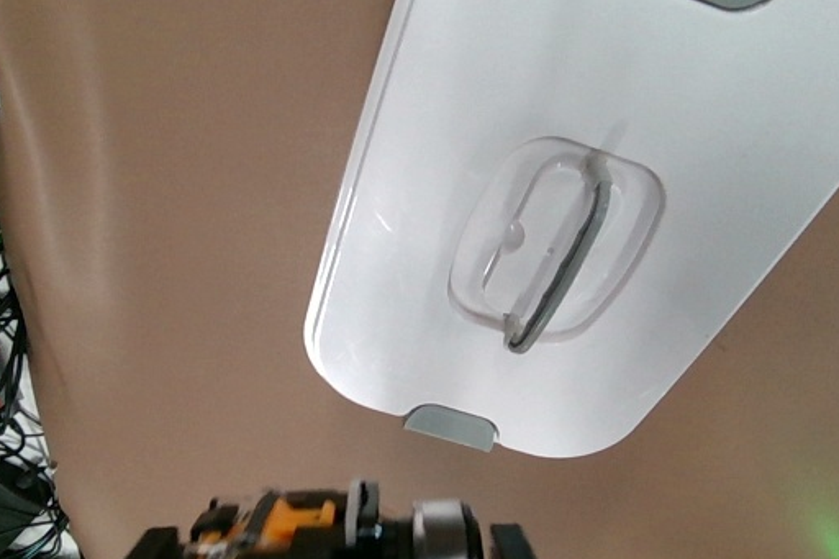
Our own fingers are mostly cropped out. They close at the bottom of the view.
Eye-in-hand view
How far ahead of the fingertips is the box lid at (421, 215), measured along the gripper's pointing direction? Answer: 19.4 centimeters
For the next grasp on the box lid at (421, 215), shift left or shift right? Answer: right
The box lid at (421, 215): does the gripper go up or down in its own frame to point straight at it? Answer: up
